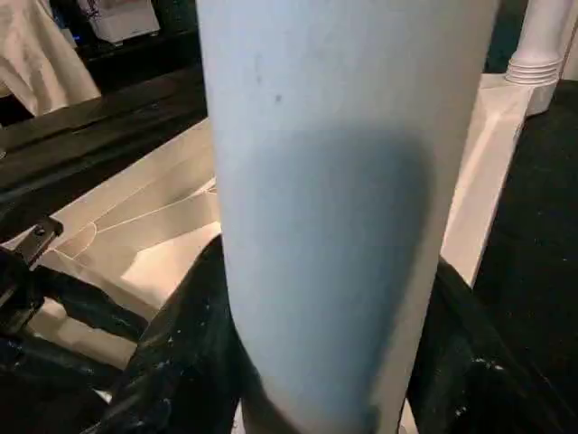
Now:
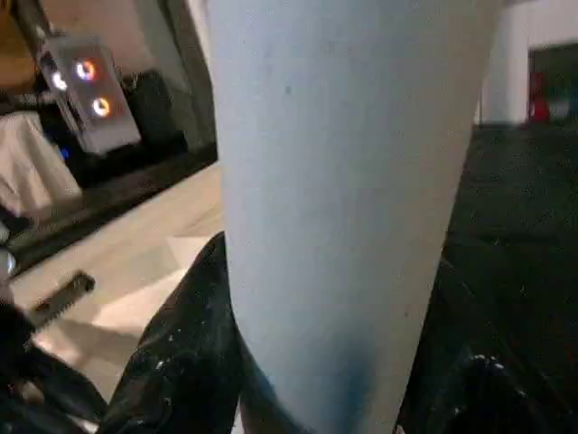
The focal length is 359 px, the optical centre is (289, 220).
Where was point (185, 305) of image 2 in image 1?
on the gripper
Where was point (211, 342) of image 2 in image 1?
on the gripper
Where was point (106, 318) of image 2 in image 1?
[140, 278]
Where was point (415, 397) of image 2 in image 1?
on the gripper
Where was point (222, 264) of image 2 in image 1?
on the gripper
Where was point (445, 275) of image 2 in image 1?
on the gripper
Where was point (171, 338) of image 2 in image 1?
on the gripper
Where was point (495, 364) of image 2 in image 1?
on the gripper
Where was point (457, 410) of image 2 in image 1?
on the gripper
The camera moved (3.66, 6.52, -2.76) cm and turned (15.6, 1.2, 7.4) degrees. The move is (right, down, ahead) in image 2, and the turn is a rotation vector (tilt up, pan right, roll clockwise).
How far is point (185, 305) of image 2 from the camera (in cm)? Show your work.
In image 1: it moves with the camera, so can't triangulate
Depth by eye ≈ 6.5 cm
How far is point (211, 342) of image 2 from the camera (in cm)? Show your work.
In image 1: it moves with the camera, so can't triangulate
Depth by eye ≈ 6.1 cm
